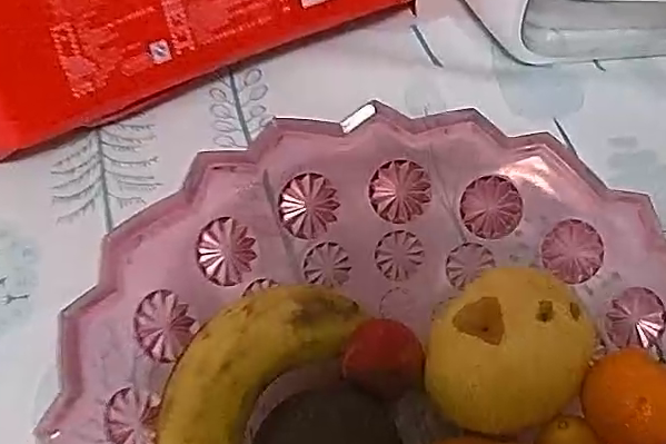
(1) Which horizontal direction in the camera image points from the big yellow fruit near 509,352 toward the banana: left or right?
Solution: left
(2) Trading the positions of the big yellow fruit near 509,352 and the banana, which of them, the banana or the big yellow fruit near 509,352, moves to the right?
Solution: the banana
